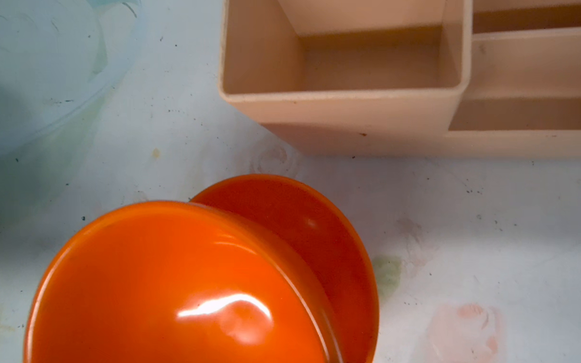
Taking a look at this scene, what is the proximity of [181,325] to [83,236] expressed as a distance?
47 millimetres

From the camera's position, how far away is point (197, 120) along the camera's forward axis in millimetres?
240

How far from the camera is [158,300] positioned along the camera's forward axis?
12.8cm

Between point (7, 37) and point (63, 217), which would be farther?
point (7, 37)

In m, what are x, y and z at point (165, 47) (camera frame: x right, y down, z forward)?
(-0.092, -0.093, 0.258)

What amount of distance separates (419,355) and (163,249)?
0.147 metres

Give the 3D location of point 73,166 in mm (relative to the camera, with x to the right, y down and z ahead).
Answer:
(-165, -10, 269)

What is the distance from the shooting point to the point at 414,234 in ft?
0.599

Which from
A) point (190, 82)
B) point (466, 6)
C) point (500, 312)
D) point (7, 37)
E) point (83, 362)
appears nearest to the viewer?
point (466, 6)

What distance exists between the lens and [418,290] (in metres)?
0.178

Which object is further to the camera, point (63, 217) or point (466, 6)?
point (63, 217)

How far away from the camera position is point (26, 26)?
0.305 meters

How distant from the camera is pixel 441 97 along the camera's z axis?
0.098 metres

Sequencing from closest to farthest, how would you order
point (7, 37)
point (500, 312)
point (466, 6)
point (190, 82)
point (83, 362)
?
point (466, 6) < point (83, 362) < point (500, 312) < point (190, 82) < point (7, 37)

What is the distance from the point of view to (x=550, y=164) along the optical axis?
0.164m

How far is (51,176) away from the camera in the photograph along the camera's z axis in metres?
0.275

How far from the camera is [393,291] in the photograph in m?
0.182

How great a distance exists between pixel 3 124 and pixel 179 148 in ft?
0.554

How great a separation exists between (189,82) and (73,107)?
4.04 inches

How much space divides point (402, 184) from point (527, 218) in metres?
0.070

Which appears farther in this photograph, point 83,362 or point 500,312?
point 500,312

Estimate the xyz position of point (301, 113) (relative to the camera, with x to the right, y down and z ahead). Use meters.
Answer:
(0.005, -0.025, 0.128)

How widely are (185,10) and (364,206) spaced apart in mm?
192
